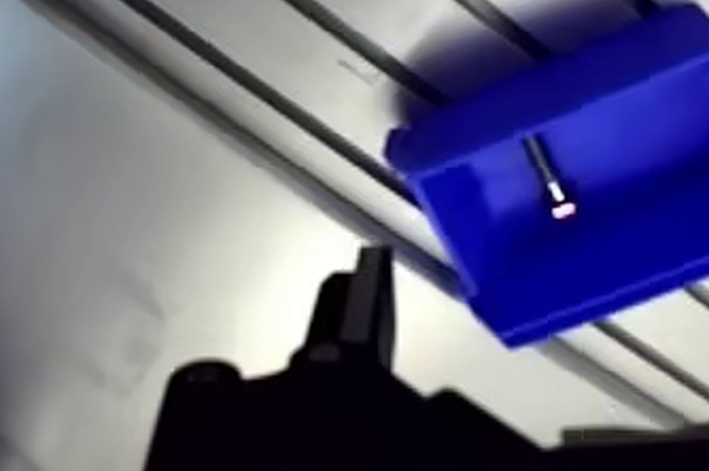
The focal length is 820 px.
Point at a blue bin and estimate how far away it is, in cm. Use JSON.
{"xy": [654, 213], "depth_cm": 39.8}
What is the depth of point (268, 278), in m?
0.436
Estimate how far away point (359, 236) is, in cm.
42.3
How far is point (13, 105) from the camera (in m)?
0.395
